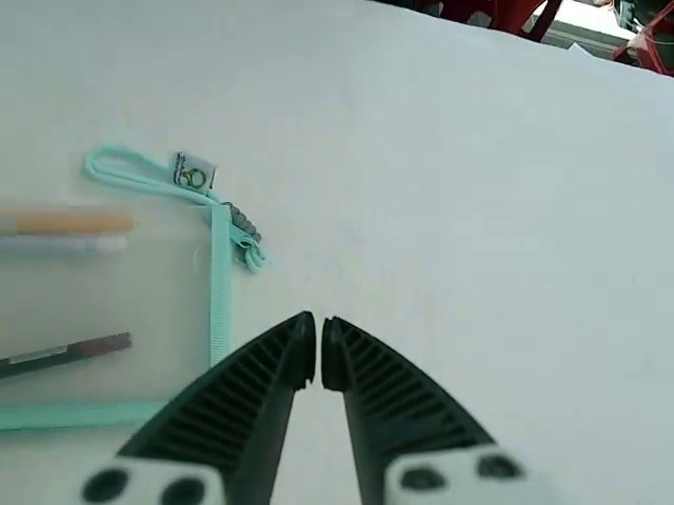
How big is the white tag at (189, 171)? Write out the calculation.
True size ≈ 2.7 cm
Edge pixels: (175, 167), (213, 179)
Apparent size = √((213 - 175)² + (179 - 167)²) = 40 px
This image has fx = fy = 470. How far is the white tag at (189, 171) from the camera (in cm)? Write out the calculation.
Depth = focal length × true size / apparent size = 470 × 2.7 / 40 = 31.7 cm
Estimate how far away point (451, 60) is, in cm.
43.7
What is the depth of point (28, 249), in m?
0.294
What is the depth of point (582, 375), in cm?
34.3
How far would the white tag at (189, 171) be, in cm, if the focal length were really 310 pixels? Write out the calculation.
Depth = focal length × true size / apparent size = 310 × 2.7 / 40 = 20.9 cm
